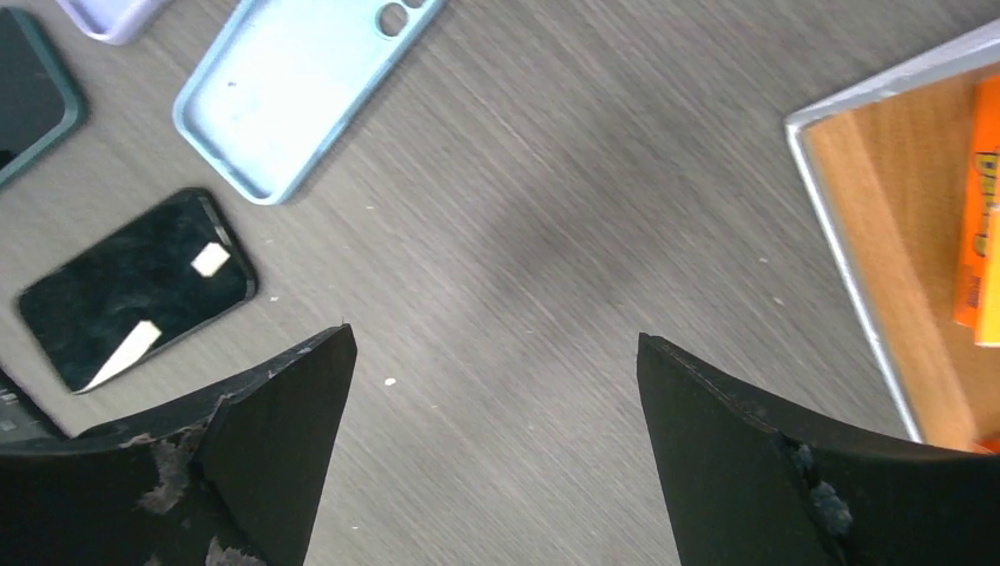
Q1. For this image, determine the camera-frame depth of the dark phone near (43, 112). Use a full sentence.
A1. In this image, the depth of the dark phone near (43, 112) is roughly 28.0cm.

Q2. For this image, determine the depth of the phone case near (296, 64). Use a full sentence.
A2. In this image, the depth of the phone case near (296, 64) is roughly 26.0cm.

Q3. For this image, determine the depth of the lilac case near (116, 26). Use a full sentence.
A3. In this image, the depth of the lilac case near (116, 26) is roughly 26.7cm.

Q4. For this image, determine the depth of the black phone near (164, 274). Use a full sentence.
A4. In this image, the depth of the black phone near (164, 274) is roughly 28.7cm.

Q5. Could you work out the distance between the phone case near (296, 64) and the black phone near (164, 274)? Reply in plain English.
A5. Straight-line distance, the phone case near (296, 64) to the black phone near (164, 274): 14.0cm.

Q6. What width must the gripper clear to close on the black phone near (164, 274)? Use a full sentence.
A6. The true width of the black phone near (164, 274) is 6.9cm.

